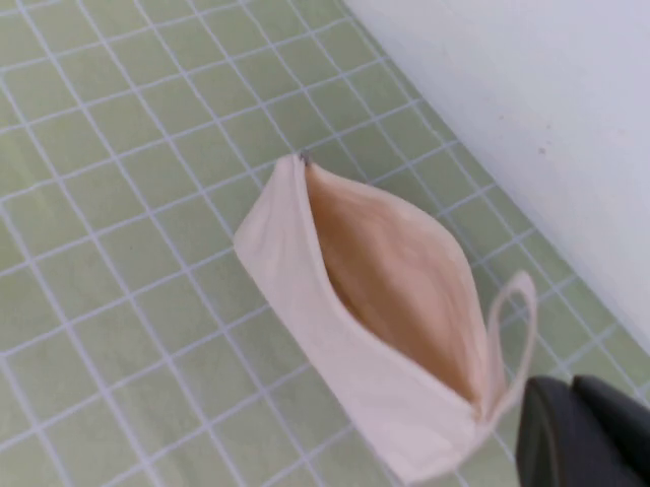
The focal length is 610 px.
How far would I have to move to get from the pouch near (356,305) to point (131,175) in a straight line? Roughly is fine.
19 cm
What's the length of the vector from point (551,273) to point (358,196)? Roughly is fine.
23 cm
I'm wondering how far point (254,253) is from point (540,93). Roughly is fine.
26 cm
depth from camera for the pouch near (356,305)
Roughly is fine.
44 cm
